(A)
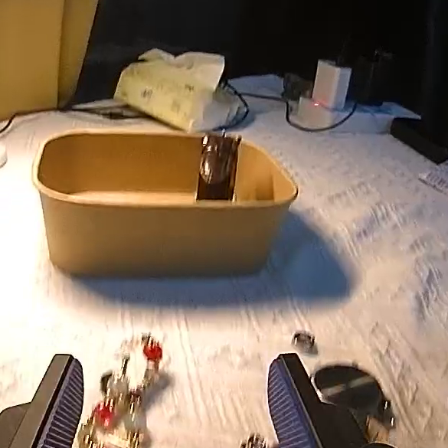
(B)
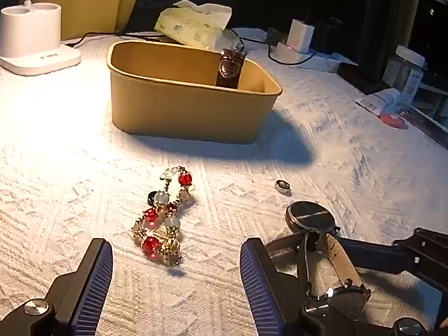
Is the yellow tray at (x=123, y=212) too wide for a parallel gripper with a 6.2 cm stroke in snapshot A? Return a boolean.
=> True
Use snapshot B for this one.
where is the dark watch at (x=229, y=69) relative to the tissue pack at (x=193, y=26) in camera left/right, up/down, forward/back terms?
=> 2.1 cm right / 13.0 cm down / 19.8 cm back
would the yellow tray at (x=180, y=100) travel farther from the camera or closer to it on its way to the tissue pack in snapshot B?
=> Farther
